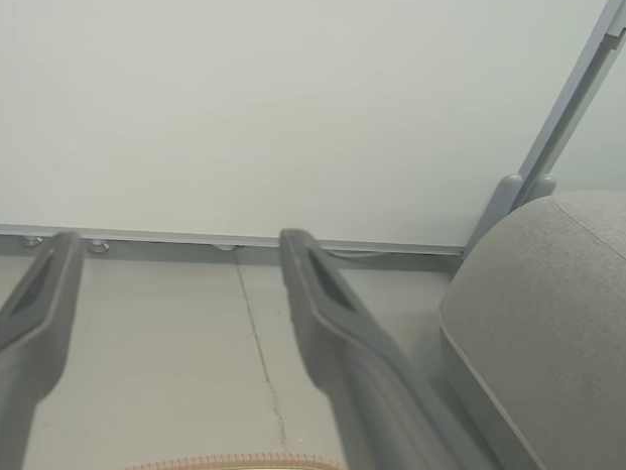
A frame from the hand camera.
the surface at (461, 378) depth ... 70.4 cm.
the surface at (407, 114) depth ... 79.8 cm.
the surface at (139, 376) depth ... 63.4 cm.
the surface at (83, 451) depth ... 53.2 cm.
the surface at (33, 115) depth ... 58.5 cm.
